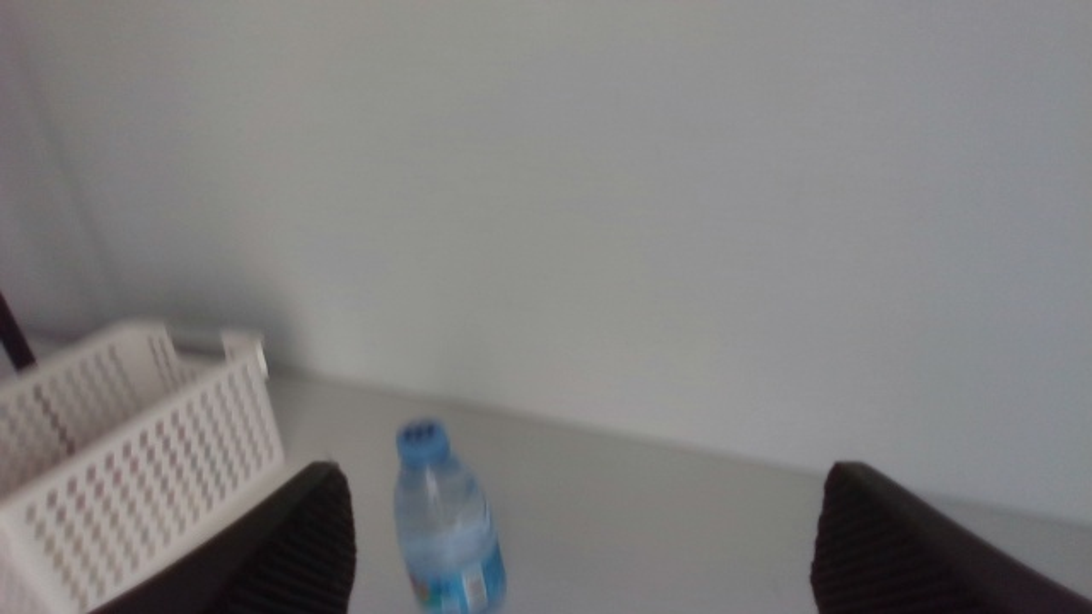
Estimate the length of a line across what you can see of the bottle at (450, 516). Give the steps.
Real size ≈ 5.9 cm
Opposite edges: (397, 526), (491, 509)
Apparent size = sqrt((491 - 397)^2 + (526 - 509)^2) = 96 px
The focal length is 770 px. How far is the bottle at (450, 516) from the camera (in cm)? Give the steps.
Distance from the camera = focal length * real size / apparent size = 770 * 5.9 / 96 = 47.3 cm
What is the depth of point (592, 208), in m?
0.606
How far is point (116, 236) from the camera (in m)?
0.887
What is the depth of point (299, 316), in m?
0.826
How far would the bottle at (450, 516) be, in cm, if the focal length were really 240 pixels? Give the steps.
Distance from the camera = focal length * real size / apparent size = 240 * 5.9 / 96 = 14.8 cm
